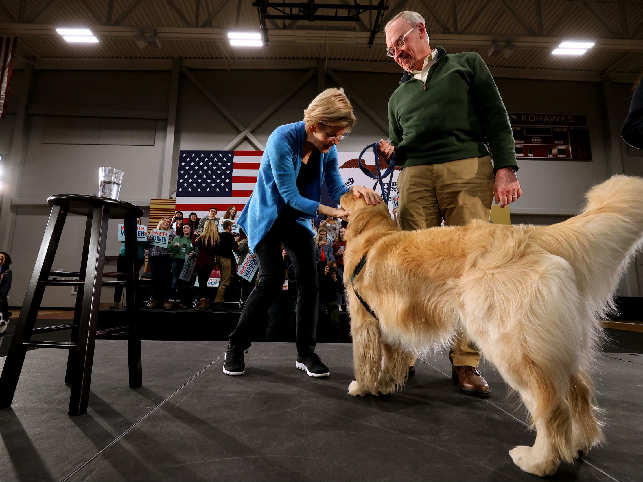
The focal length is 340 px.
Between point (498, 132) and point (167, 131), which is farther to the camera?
point (167, 131)

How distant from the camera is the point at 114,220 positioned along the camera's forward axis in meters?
9.62

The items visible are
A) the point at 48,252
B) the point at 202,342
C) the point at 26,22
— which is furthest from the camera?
the point at 26,22

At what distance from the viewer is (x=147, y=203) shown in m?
9.18

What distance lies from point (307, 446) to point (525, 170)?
11074 millimetres

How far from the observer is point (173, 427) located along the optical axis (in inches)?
49.9

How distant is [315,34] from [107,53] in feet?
20.2

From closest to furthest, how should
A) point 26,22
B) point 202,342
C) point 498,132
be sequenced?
point 498,132 < point 202,342 < point 26,22

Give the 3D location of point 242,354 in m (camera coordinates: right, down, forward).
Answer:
(-0.50, 0.72, 2.12)

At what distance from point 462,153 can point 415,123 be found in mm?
340

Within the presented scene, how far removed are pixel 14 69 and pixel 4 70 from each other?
2429 mm

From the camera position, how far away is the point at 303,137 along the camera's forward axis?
7.03 ft

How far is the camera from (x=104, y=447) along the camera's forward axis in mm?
1099

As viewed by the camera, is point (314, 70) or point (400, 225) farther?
point (314, 70)

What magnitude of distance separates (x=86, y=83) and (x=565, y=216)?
47.7ft

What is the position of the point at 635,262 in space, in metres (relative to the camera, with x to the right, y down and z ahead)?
(9.00, 0.62, 9.87)

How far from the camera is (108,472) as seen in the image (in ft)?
3.14

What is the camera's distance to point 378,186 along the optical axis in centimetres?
897

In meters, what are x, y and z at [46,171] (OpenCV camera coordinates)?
(-7.85, -1.97, 9.33)

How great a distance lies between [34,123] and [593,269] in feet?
42.6

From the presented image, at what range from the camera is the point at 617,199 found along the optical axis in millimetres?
1145

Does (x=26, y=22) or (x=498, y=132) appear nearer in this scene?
(x=498, y=132)

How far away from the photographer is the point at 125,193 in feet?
30.3
